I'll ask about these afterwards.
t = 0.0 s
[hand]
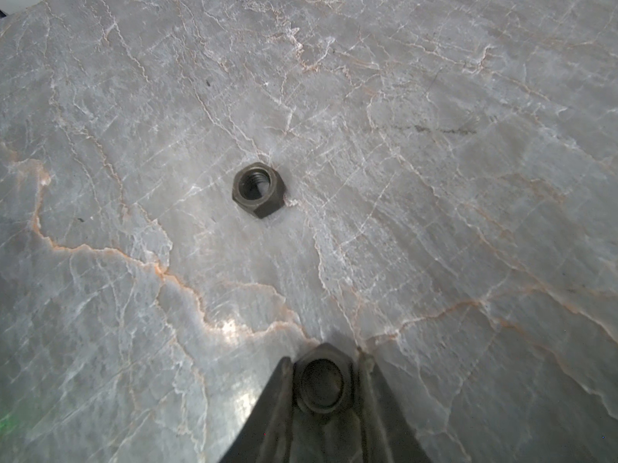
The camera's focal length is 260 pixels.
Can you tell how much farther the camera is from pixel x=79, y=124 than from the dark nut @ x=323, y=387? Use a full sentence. Subtracting the depth of the dark nut @ x=323, y=387 from that of pixel x=79, y=124 gives 6.8 centimeters.
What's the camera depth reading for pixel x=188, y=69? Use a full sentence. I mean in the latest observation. The camera sees pixel x=188, y=69 at a depth of 16.6 centimeters.
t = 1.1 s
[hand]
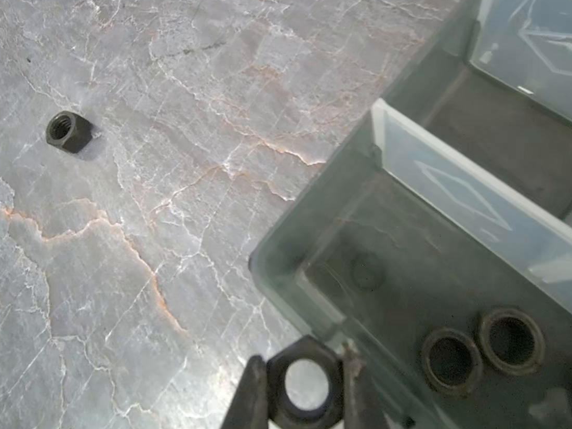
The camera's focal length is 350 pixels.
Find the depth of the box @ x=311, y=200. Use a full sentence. The image puts the box @ x=311, y=200 at a depth of 12.5 centimeters.
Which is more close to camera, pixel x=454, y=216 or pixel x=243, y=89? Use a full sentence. Between pixel x=243, y=89 and pixel x=454, y=216, the nearer to the camera turns out to be pixel x=454, y=216.
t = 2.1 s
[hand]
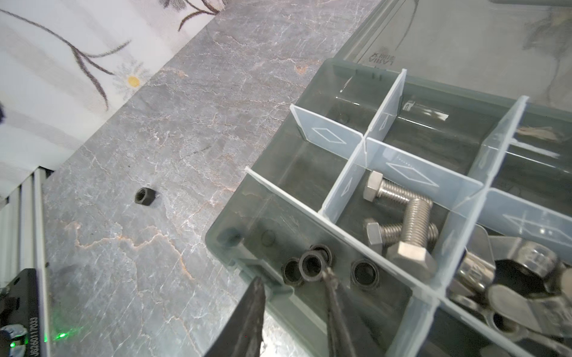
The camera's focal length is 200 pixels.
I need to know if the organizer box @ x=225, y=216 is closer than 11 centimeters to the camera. no
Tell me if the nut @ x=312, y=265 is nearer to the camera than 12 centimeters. no
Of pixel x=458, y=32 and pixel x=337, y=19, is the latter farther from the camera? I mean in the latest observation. yes
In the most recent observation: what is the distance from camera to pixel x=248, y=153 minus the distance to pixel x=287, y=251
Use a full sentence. Along the optical axis, pixel x=248, y=153 is offset behind pixel x=287, y=251 by 6.2 centimeters.
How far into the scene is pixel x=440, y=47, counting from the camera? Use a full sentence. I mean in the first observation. The image puts pixel x=440, y=47 at a depth of 13.7 centimeters.
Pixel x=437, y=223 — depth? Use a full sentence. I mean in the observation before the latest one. Along the camera's viewing axis, pixel x=437, y=223 is 14.9 centimeters out.
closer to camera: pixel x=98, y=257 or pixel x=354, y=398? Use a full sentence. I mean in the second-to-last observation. Of the two, pixel x=98, y=257 and pixel x=354, y=398, the one nearest the camera is pixel x=354, y=398.
